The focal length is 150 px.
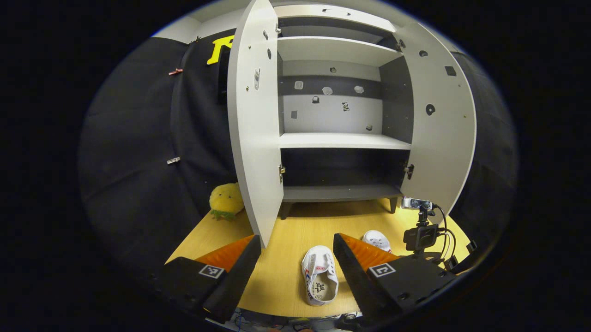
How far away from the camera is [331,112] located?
61.5cm

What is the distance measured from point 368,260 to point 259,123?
28.1 cm

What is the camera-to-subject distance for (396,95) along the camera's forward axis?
0.43 m

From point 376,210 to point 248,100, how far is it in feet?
2.09

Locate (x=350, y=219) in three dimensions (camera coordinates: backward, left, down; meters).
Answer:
(-0.509, -0.217, 0.232)

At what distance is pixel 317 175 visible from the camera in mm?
630

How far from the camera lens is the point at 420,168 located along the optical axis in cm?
34.2

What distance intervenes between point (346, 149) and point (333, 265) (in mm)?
546

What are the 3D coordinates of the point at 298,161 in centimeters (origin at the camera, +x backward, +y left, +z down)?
(-69.9, -1.6, -3.1)

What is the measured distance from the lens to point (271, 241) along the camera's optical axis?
17.01 inches

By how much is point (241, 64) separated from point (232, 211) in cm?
57.2

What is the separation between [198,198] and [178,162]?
0.32m

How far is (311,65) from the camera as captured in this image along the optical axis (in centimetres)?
53.5

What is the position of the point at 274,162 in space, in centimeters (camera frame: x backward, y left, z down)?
(-37.0, 5.2, -1.4)

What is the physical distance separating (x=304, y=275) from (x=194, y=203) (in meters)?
0.95

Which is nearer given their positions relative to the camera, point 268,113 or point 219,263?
point 219,263

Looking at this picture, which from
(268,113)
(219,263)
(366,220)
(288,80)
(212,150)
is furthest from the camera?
(212,150)

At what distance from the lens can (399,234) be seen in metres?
0.38

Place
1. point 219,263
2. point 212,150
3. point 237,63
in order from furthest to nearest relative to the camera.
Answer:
point 212,150, point 237,63, point 219,263

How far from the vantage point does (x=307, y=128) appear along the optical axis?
2.151ft

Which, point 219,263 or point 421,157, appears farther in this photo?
point 421,157

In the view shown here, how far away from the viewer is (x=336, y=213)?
55.5 centimetres
